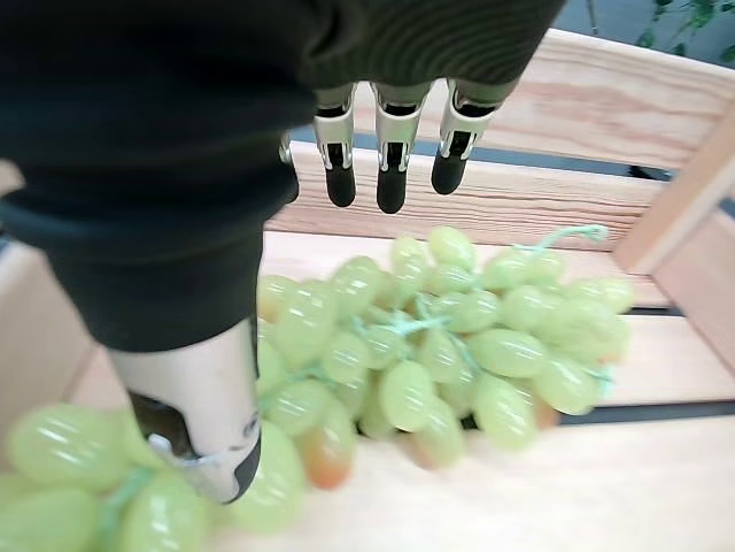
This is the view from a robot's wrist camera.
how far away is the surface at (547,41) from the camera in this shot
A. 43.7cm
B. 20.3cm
B
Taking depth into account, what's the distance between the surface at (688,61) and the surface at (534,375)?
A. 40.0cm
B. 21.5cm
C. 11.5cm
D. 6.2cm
B
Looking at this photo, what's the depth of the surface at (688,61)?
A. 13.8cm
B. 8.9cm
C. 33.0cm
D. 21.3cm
D
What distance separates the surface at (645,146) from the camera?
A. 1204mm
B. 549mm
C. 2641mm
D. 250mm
D
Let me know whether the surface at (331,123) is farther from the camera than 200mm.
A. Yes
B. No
B
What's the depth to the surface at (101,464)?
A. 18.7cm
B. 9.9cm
B
